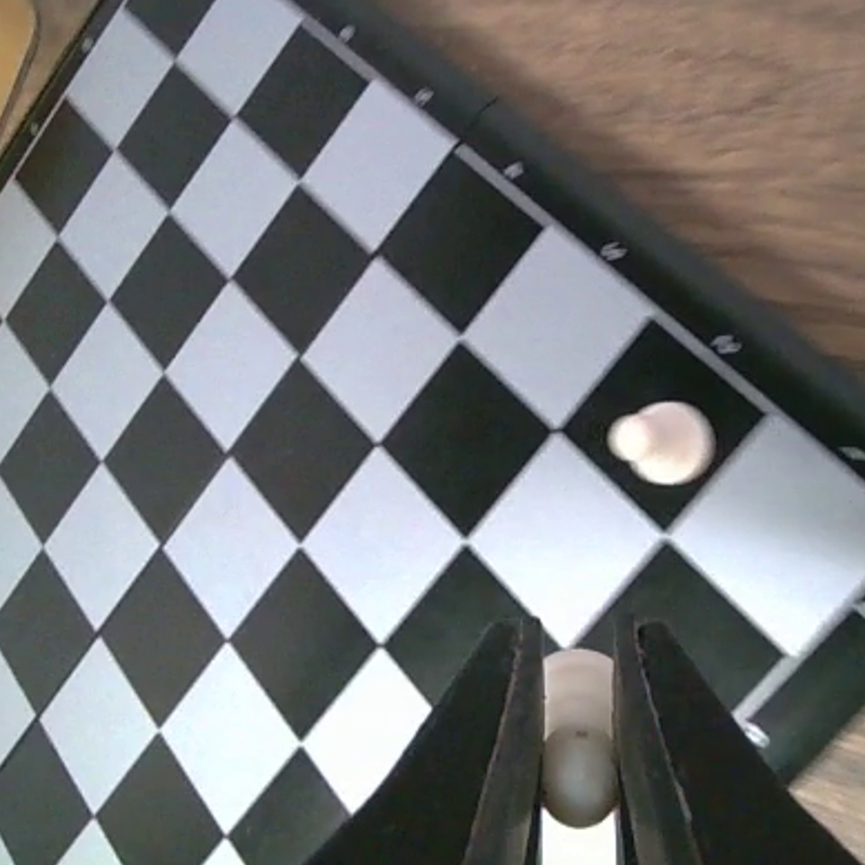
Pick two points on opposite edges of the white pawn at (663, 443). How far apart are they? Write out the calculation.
Actual size ≈ 1.5 cm
Opposite edges: (648, 408), (679, 482)
Size in pixels = √((679 − 648)² + (482 − 408)²) = 80 px
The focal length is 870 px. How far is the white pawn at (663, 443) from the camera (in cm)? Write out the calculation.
Depth = focal length × actual size / size in pixels = 870 × 1.5 / 80 = 16.3 cm
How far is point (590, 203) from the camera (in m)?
0.19
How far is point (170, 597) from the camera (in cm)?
21.8
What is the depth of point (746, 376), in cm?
16.7
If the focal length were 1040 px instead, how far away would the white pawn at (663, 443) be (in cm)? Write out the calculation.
Depth = focal length × actual size / size in pixels = 1040 × 1.5 / 80 = 19.5 cm
